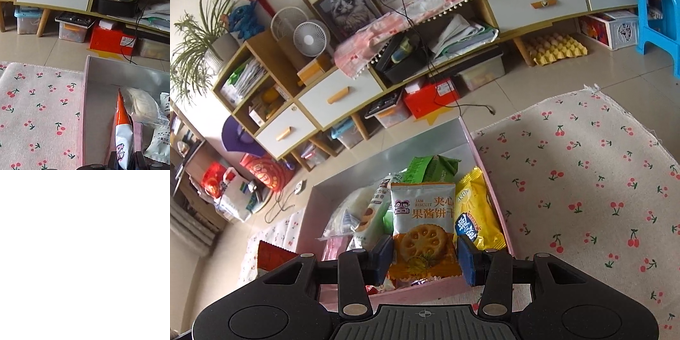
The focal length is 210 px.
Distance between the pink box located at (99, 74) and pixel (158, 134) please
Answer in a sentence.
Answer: Measured point to point, the pink box located at (99, 74) and pixel (158, 134) are 13.0 cm apart.
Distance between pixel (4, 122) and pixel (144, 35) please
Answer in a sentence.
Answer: Measured point to point, pixel (4, 122) and pixel (144, 35) are 89.7 cm apart.
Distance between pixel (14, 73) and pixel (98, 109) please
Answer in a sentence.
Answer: Measured point to point, pixel (14, 73) and pixel (98, 109) are 14.2 cm apart.
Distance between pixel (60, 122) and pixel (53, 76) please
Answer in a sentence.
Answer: Measured point to point, pixel (60, 122) and pixel (53, 76) are 8.9 cm apart.
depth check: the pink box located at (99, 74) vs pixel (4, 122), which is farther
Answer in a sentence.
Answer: Looking at the pink box located at (99, 74) and pixel (4, 122), the one further back is the pink box located at (99, 74).
